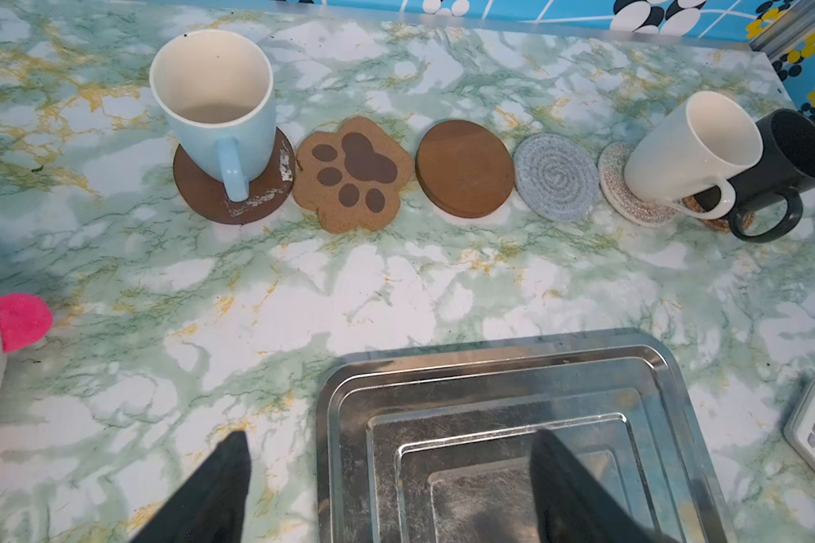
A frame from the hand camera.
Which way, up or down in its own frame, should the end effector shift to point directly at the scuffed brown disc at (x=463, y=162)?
down
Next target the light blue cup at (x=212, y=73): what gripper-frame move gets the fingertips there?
left: 0.140 m; up: 0.047 m; forward: 0.281 m
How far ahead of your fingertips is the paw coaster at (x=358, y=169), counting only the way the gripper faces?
0.332 m
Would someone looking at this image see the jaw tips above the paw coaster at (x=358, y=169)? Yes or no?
no
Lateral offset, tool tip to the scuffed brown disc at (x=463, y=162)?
right: 0.089 m
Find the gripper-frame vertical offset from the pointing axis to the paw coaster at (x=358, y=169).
down: 0.047 m
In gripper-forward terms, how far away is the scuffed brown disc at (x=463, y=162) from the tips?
0.355 m
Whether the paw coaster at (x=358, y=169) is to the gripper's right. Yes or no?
no
